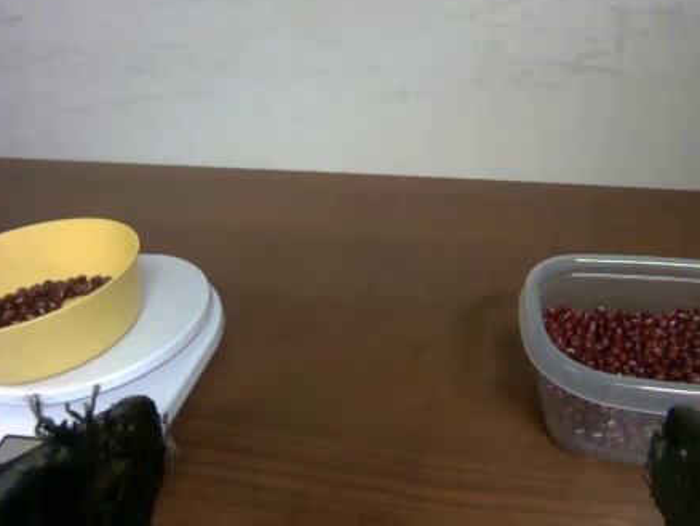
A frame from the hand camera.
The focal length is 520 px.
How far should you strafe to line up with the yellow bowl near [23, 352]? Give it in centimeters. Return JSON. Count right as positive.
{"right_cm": -20.1}
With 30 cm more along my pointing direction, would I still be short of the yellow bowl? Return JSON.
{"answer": false}
